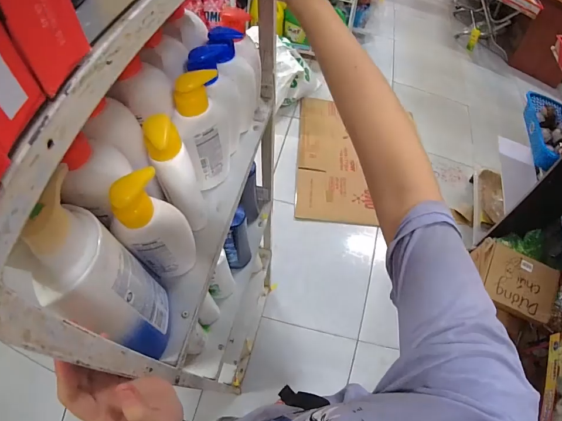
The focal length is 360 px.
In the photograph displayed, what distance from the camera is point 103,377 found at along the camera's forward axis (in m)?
0.202

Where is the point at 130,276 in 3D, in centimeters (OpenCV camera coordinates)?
(-11.3, 4.9, 25.1)

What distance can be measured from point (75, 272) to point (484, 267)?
1.247 meters

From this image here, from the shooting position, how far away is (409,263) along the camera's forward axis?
0.810 ft

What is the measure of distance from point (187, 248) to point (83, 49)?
0.870 ft

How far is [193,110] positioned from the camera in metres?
0.333

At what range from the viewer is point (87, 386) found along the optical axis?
0.604 ft

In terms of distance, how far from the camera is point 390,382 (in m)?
0.256

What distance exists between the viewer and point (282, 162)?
168.1 cm

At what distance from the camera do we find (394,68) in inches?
80.93

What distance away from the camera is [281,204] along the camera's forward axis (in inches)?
62.76

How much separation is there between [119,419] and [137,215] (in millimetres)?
153

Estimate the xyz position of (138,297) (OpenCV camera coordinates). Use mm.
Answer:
(-114, 69, 266)

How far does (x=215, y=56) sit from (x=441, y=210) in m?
0.259

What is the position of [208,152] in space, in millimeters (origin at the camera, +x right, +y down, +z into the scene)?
(-78, -64, 384)

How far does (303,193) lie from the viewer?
1.590 m

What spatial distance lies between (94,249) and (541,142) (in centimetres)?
123.5
